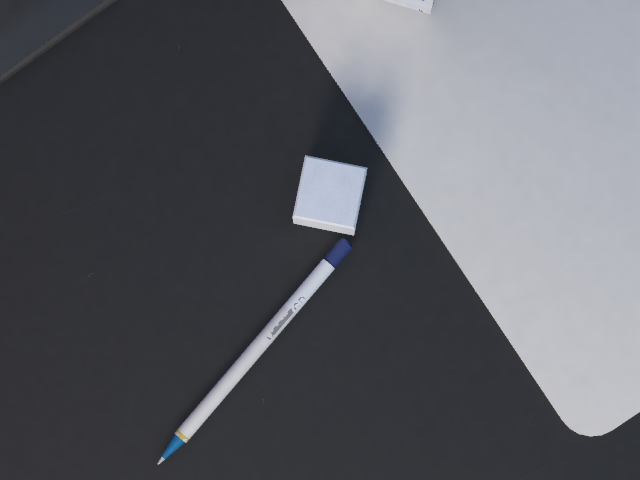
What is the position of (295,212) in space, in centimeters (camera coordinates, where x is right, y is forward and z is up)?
(-1.1, 86.5, 1.2)

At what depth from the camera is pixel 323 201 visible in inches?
34.08

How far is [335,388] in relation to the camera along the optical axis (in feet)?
2.906

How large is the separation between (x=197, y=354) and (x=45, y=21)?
0.168 meters

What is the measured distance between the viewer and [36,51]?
89.4 centimetres

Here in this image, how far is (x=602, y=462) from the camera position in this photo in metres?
0.882

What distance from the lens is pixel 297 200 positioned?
0.866m

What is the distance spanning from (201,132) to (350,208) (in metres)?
0.083

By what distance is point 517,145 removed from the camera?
895 millimetres

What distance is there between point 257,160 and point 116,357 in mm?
111

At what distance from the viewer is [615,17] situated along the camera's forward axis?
90.0cm

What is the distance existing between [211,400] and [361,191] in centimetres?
11.6

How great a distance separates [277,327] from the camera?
88.2 centimetres

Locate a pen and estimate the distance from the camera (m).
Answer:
[258,346], 0.881 m

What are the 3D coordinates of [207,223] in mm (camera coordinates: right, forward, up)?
(-52, 893, 8)
